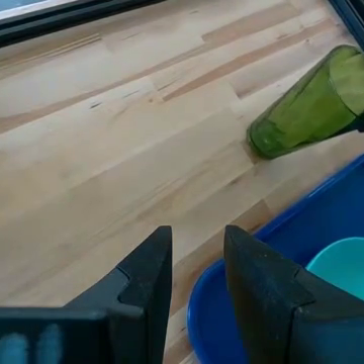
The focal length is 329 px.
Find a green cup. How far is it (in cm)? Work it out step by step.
Location: (316, 101)
Edge pixels: (294, 84), (337, 132)
Size in the image = sqrt((337 - 294)**2 + (132 - 84)**2) = 64 px
Physical size ~ 7.2 cm
Distance = focal length * physical size / size in the image = 329 * 7.2 / 64 = 37.0 cm
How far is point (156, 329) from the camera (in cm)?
6.9
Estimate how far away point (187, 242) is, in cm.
39.8
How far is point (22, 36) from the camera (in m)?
0.388
